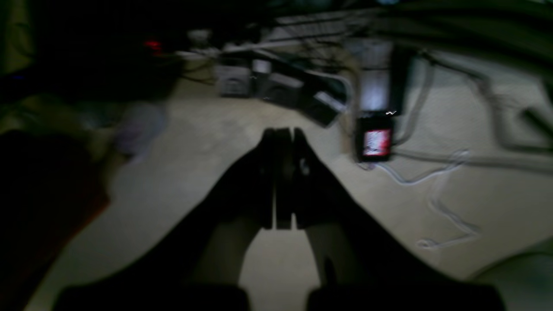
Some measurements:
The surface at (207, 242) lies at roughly 6.0 cm from the camera.
